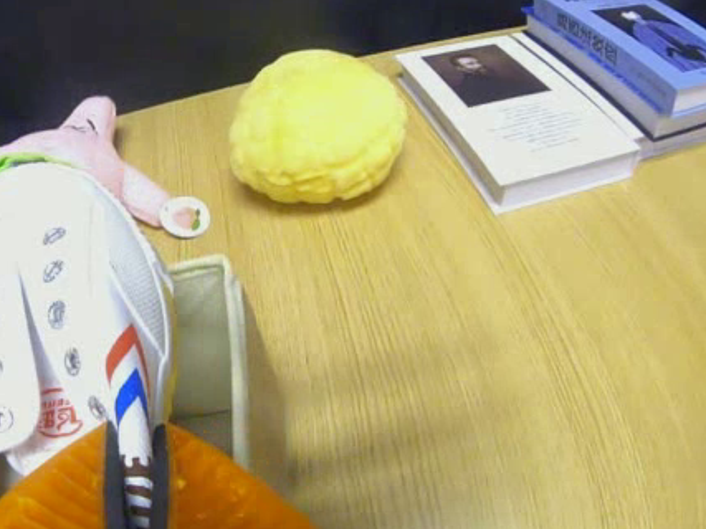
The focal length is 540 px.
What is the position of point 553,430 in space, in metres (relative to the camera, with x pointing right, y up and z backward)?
(0.141, -0.123, -0.326)

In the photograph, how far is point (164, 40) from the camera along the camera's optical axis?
653mm

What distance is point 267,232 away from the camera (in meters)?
0.462

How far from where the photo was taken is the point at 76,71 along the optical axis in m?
0.650

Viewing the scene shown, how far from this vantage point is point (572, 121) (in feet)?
1.603

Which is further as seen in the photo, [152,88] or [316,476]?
[152,88]

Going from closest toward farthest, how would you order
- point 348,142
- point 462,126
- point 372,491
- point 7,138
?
1. point 372,491
2. point 348,142
3. point 462,126
4. point 7,138

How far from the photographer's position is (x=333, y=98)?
1.393ft

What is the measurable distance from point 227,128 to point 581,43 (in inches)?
16.66

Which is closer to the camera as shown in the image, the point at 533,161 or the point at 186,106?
the point at 533,161

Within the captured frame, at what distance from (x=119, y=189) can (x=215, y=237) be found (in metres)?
0.104

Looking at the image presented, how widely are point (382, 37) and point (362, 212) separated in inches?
16.43

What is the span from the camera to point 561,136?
474mm

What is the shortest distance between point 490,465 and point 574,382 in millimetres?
87

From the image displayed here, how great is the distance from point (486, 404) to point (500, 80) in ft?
1.268

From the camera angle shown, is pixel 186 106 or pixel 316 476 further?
pixel 186 106

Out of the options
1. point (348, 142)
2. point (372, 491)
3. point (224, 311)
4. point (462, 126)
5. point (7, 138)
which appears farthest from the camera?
point (7, 138)

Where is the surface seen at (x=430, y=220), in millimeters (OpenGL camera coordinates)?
(67, 40, -460)

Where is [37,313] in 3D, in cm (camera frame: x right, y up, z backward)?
(-8.9, -1.8, -13.7)

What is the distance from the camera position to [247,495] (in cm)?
11.1

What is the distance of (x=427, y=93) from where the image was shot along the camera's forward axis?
54.3 cm

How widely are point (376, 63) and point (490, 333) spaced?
44.3 cm

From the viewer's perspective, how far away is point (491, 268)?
1.381ft
